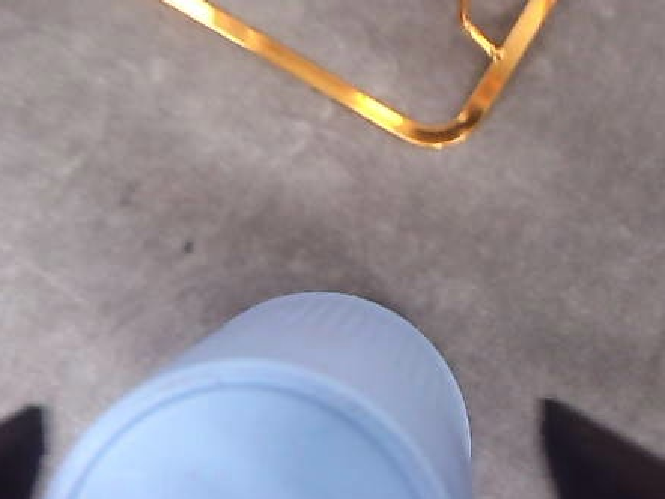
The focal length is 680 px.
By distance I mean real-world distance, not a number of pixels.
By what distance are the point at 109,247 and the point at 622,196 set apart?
0.480ft

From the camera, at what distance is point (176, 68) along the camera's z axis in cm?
20.4

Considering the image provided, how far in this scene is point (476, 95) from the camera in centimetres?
19.7

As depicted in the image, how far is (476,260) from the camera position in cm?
19.3

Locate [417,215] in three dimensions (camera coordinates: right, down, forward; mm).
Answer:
(24, -10, 195)

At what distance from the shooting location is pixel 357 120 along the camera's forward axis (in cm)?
19.9

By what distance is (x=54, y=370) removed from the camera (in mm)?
196

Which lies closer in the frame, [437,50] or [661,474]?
[661,474]

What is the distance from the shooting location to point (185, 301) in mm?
196

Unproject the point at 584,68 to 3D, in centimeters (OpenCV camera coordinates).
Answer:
(7.0, -5.1, 19.7)

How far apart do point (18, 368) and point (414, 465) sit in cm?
15.4

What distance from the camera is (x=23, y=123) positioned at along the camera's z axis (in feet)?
0.673

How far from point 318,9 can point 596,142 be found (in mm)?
88

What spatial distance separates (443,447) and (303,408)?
0.085ft

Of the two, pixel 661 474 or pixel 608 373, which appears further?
pixel 608 373

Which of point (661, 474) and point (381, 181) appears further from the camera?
point (381, 181)

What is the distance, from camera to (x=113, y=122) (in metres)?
0.203

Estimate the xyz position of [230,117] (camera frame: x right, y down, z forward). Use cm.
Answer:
(-3.0, -3.9, 20.1)

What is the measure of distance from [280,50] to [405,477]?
0.149 m

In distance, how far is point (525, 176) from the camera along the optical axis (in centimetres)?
19.4
